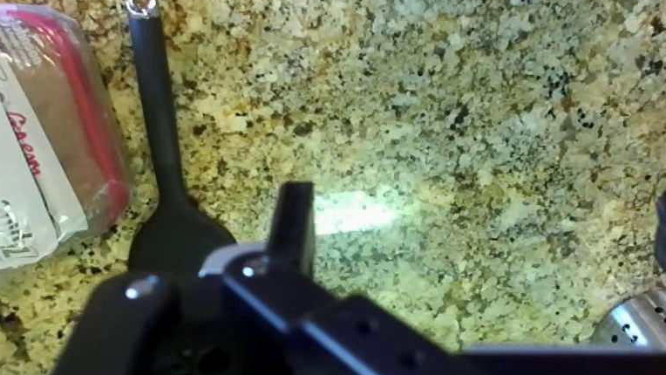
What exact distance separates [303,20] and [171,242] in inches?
8.15

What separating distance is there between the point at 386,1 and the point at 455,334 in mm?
323

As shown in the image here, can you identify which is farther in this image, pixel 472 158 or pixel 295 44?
pixel 472 158

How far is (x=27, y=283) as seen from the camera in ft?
1.77

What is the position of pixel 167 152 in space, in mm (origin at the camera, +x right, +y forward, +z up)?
(-122, 482, 27)

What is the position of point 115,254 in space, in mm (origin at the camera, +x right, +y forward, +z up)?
(-175, 533, -53)

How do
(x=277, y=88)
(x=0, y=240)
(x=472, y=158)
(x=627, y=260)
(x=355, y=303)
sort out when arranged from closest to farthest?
(x=355, y=303), (x=0, y=240), (x=277, y=88), (x=472, y=158), (x=627, y=260)

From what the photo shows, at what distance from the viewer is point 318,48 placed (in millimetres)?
469

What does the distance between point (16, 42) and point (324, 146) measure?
8.74 inches

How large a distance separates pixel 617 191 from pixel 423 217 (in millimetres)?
175

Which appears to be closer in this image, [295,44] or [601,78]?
[295,44]

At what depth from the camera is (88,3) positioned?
17.37 inches

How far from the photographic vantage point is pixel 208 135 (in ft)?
1.62

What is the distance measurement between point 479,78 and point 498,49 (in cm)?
2.6

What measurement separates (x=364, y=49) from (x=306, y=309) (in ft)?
1.29

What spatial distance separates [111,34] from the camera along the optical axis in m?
0.45

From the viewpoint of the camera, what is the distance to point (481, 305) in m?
0.60

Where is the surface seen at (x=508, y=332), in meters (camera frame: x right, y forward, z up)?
(0.169, 0.614, -0.139)

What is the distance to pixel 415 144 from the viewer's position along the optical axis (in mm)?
512

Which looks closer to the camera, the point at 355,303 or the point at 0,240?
the point at 355,303

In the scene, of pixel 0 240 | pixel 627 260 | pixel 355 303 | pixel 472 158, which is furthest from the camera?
pixel 627 260

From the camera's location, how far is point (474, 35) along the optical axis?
18.69 inches

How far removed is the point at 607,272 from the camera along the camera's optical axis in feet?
1.94
